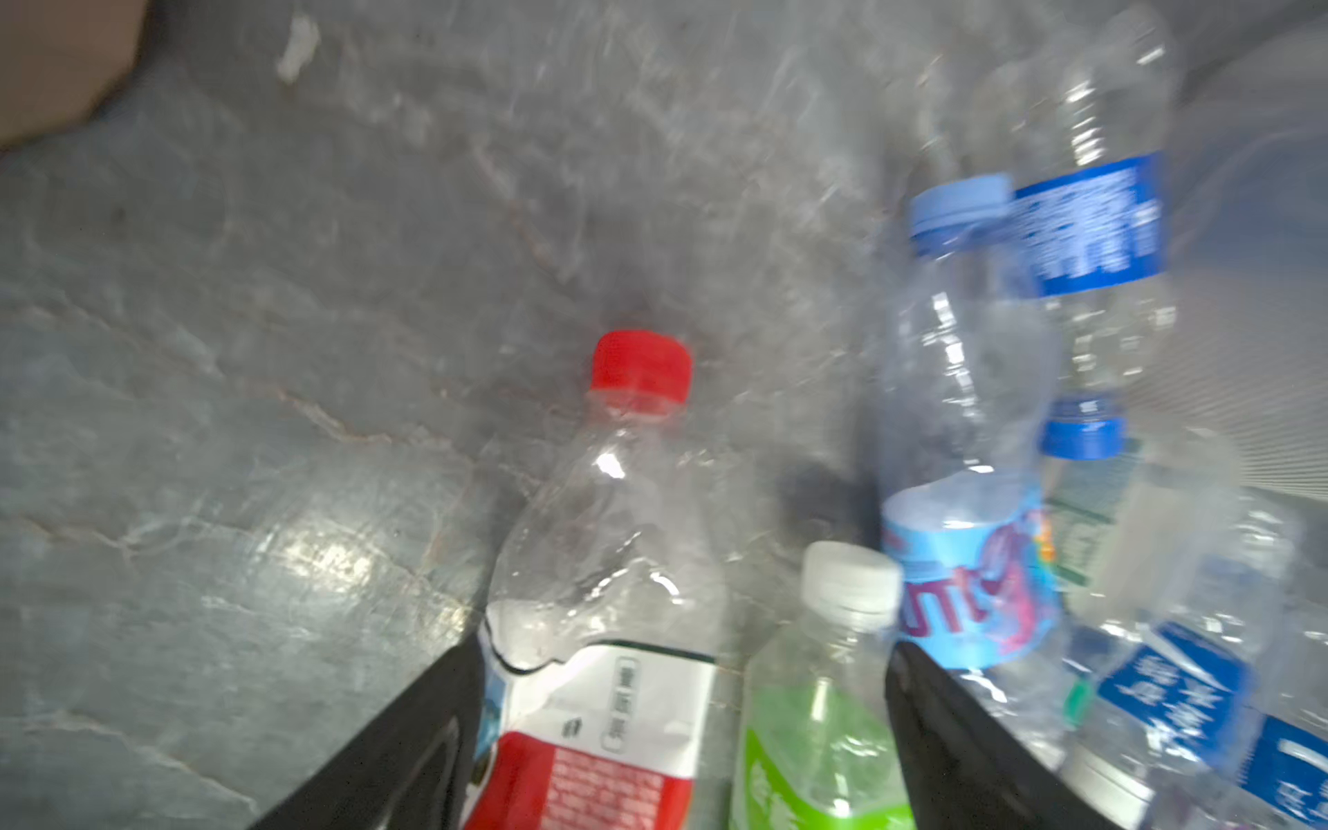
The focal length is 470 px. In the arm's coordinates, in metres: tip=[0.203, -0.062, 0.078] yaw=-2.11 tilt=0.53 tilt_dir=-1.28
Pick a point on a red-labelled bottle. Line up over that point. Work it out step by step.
Red-labelled bottle: at (604, 575)
Where the gripper would land: (621, 600)
Offset right in the image ~ -0.005 m
Offset up in the image ~ 0.008 m
Image right, in the arm's axes = (cos(yaw), sin(yaw)) = (cos(-2.11), sin(-2.11)) = (-0.513, -0.858)
Image up, in the arm's axes = (-sin(yaw), cos(yaw)) = (0.858, -0.513)
Move = offset right * image right + offset up * image up = -0.005 * (-0.513, -0.858) + 0.008 * (0.858, -0.513) = (0.009, 0.000) m
Goal = tip + move = (0.203, -0.062) + (0.009, 0.000) = (0.212, -0.062) m
Length of the move = sqrt(0.009**2 + 0.000**2) = 0.009 m
Already lined up (within 0.02 m)? 0.009 < 0.02, so yes
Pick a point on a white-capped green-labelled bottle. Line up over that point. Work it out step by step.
White-capped green-labelled bottle: at (815, 718)
Where the gripper would land: (621, 600)
Offset right in the image ~ 0.066 m
Offset up in the image ~ -0.050 m
Image right, in the arm's axes = (cos(yaw), sin(yaw)) = (cos(-2.11), sin(-2.11)) = (-0.513, -0.858)
Image up, in the arm's axes = (-sin(yaw), cos(yaw)) = (0.858, -0.513)
Move = offset right * image right + offset up * image up = 0.066 * (-0.513, -0.858) + (-0.050) * (0.858, -0.513) = (-0.077, -0.031) m
Goal = tip + move = (0.203, -0.062) + (-0.077, -0.031) = (0.126, -0.093) m
Length of the move = sqrt((-0.077)**2 + (-0.031)**2) = 0.083 m
Already lined up (within 0.02 m)? 0.083 >= 0.02, so no
